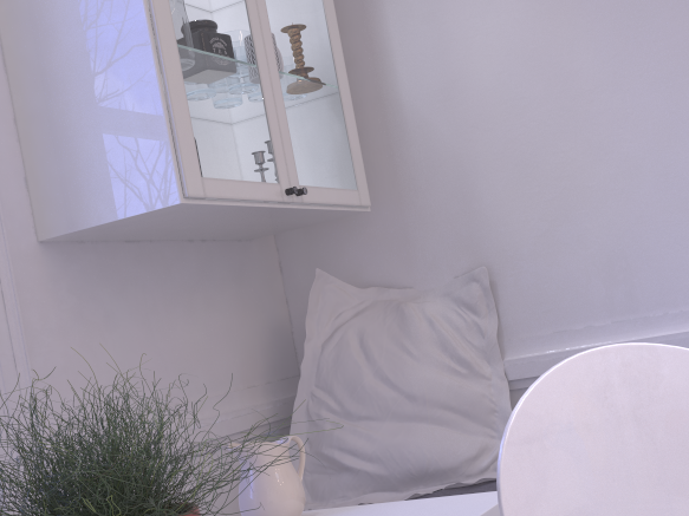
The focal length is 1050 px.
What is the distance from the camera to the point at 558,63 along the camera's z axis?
2702 millimetres

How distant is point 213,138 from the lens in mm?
2236

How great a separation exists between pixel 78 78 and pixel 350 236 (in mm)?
1008

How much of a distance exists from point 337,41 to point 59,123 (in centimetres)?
87

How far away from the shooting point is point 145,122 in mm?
2144

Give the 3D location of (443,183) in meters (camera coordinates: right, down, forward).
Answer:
(0.27, -0.20, 2.86)

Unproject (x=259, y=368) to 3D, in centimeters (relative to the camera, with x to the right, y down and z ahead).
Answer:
(-23, 31, 291)

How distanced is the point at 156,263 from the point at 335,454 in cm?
66

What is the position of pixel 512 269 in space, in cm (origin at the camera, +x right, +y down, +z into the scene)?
(45, 3, 277)

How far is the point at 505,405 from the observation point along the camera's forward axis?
271 cm

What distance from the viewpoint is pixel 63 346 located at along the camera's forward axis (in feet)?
7.52

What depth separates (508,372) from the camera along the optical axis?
109 inches

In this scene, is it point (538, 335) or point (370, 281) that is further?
point (370, 281)

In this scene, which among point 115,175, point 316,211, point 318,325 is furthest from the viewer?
point 318,325

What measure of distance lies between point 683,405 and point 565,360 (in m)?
0.18

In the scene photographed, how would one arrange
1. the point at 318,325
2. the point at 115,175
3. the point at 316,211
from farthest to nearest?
the point at 318,325
the point at 316,211
the point at 115,175

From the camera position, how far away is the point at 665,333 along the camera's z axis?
8.42 feet

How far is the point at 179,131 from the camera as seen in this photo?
7.00 feet

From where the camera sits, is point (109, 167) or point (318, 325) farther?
point (318, 325)

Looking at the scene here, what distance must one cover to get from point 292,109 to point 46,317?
756 millimetres

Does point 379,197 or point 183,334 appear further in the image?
point 379,197

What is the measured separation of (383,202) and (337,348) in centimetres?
44

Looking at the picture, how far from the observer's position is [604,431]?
4.38ft
